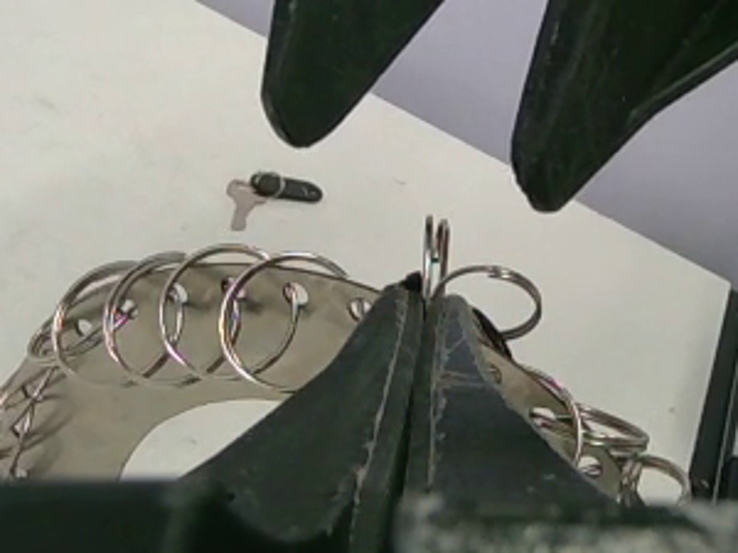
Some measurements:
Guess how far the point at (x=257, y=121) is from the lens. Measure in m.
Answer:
approximately 0.695m
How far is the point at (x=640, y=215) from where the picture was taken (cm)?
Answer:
approximately 79.0cm
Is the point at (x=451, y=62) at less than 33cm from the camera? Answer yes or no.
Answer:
no
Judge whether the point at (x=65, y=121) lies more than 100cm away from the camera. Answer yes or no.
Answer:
no
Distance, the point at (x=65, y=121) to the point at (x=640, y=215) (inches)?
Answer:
approximately 17.8in
